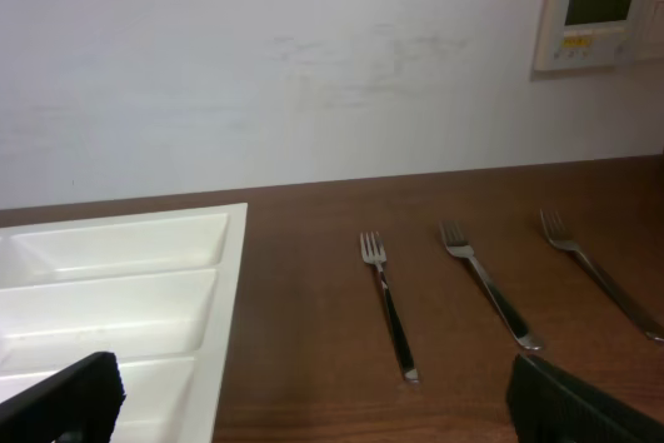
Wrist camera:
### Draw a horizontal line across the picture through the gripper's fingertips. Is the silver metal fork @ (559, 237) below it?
no

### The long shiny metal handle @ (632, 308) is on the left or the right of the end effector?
right

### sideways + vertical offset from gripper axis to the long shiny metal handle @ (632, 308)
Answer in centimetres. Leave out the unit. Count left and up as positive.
[-27, -14]

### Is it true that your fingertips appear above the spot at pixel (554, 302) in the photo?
no

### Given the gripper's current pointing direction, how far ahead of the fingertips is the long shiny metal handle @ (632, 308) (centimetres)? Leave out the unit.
21

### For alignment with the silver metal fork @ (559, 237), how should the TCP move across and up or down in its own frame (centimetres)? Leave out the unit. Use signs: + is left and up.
[-27, -13]

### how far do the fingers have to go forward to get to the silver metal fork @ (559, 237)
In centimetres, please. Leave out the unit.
33

